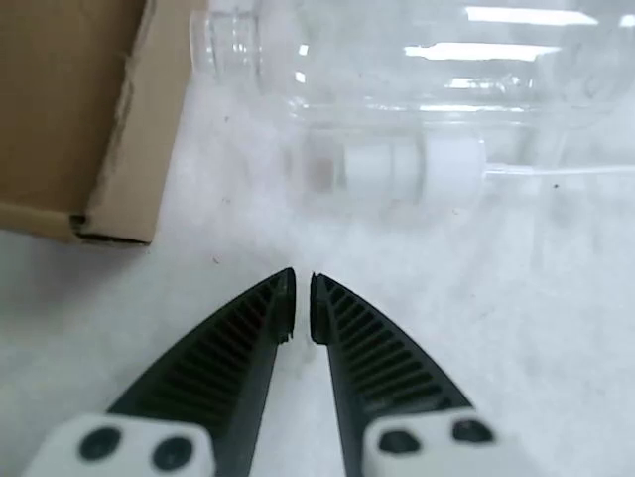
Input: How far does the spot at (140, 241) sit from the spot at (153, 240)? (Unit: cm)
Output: 0.8 centimeters.
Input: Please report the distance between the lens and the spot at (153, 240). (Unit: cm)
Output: 13.9 centimeters.
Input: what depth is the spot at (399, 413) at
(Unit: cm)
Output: 8.3 centimeters.
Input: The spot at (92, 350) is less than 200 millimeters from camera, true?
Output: Yep.
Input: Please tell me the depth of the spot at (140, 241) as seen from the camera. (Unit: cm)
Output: 13.1 centimeters.
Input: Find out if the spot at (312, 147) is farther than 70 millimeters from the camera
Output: Yep.
